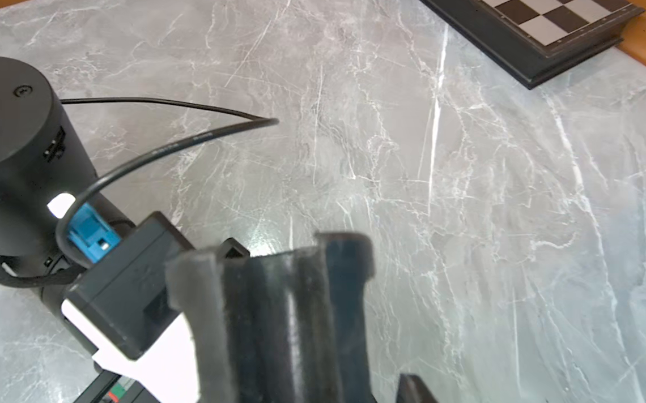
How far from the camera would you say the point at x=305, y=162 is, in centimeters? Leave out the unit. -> 34.5
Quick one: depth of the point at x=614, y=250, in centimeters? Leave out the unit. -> 30.8
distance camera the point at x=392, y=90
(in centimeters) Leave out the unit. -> 39.3
